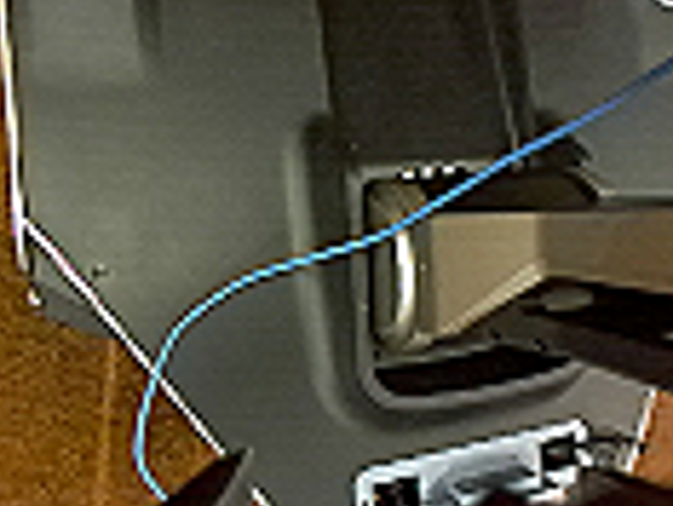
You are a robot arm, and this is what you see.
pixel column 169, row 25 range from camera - 37.9 cm
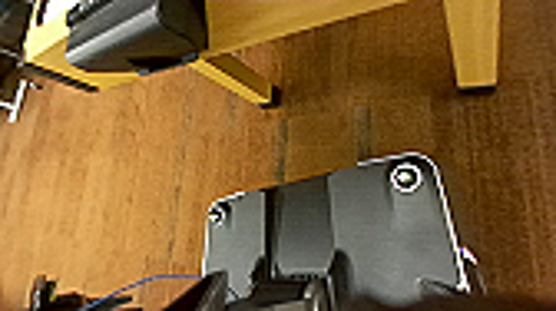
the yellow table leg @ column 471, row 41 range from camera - 58.4 cm
